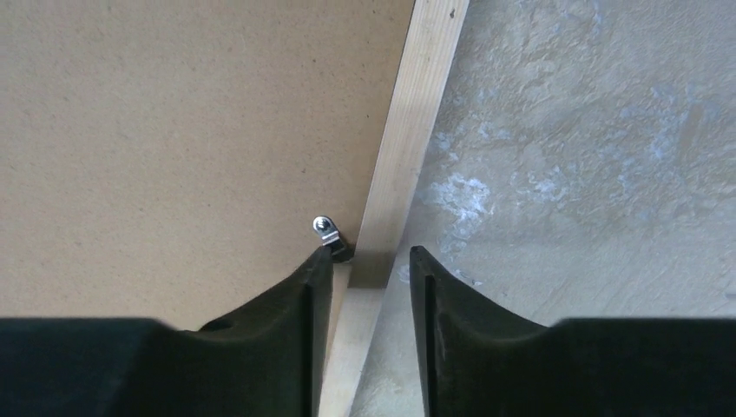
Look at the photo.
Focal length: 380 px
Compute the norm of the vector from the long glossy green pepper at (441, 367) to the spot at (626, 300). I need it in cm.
no long glossy green pepper in view
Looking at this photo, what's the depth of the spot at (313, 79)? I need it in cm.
about 13.4 cm
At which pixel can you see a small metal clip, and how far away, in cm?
(326, 228), 15.5 cm
